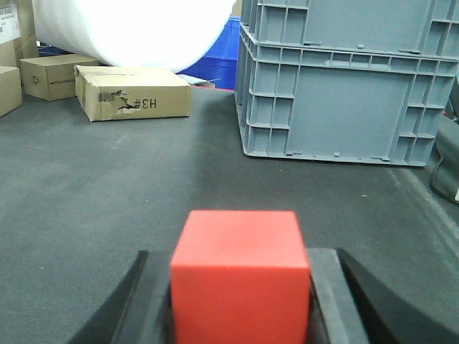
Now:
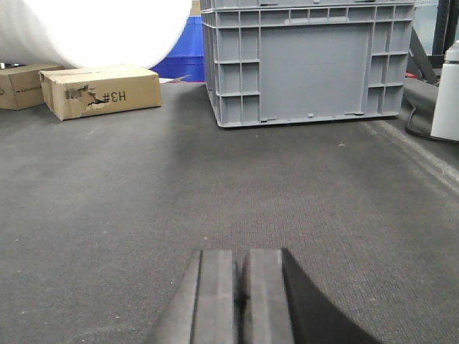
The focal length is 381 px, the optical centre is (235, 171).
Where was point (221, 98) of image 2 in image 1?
[250, 127]
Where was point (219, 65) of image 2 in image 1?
[254, 96]
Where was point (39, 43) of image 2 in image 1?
[78, 36]
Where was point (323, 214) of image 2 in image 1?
hidden
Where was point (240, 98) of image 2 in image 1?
[269, 130]
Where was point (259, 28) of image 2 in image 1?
[299, 67]
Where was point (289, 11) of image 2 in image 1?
[332, 54]
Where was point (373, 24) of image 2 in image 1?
[414, 76]
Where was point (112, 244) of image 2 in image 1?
hidden
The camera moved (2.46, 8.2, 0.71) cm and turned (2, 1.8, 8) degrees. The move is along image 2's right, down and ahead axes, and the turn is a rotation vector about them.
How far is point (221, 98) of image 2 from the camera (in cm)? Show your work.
In image 1: (250, 127)
Lens distortion: small
Corrected for the turn = (250, 127) rotated by (-2, -1.8, -8) degrees = (233, 140)
Parallax in y = 140 - 98 = 42 px
Pixels from centre = 140 - 171 = -31 px
Depth = (focal length * move down - pixels from centre * move ahead) / parallax = (381 * 8.2 - (-31) * 0.71) / 42 = (3124.2 - (-22.01)) / 42 = 3146.21 / 42 = 74.9 cm
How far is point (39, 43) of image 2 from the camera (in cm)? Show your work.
In image 1: (78, 36)
Lens distortion: small
Corrected for the turn = (78, 36) rotated by (-2, -1.8, -8) degrees = (49, 73)
Parallax in y = 73 - 43 = 30 px
Pixels from centre = 73 - 171 = -98 px
Depth = (focal length * move down - pixels from centre * move ahead) / parallax = (381 * 8.2 - (-98) * 0.71) / 30 = (3124.2 - (-69.58)) / 30 = 3193.78 / 30 = 106.5 cm
